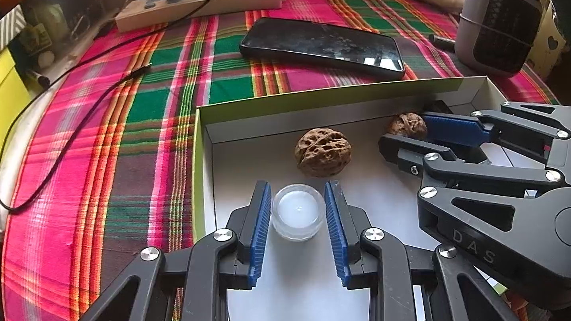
Input: Does a 7 centimeters opening suffice to grasp the walnut near (321, 153) across its width? Yes or no?
Output: yes
Input: Guess how far the black phone is from the lens. Roughly is fine.
Output: It's roughly 23 centimeters from the lens.
Input: The box near (299, 320) and the black phone near (273, 38): distance? Roughly is fine.
Output: approx 23 centimeters
